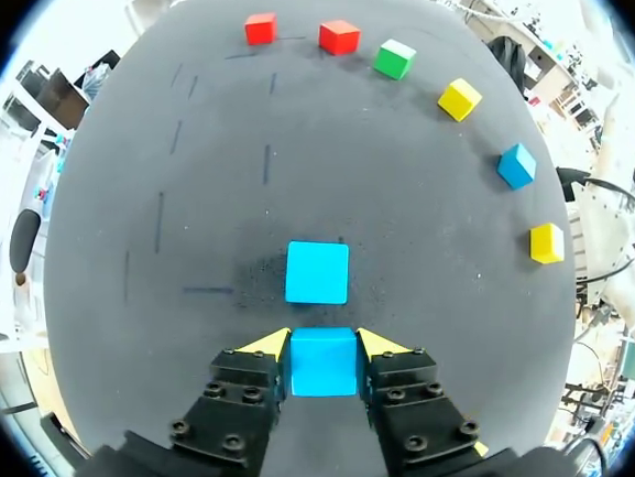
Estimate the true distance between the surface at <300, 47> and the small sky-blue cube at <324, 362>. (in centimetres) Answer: 28.3 centimeters
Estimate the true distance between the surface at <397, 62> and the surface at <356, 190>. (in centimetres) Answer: 14.3 centimeters
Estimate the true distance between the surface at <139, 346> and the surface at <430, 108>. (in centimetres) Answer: 32.7 centimeters
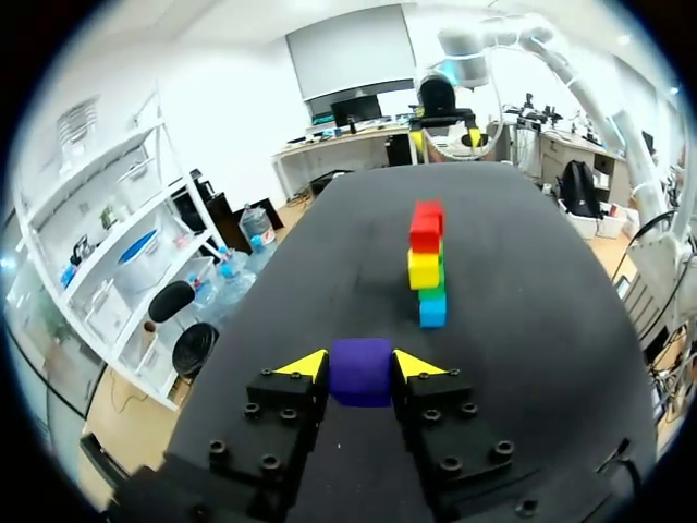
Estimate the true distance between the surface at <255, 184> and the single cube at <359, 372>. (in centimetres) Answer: 283.0 centimeters
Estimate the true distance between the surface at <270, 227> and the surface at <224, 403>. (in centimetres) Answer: 204.2 centimeters
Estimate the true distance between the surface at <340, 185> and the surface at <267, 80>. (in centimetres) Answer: 284.6 centimeters
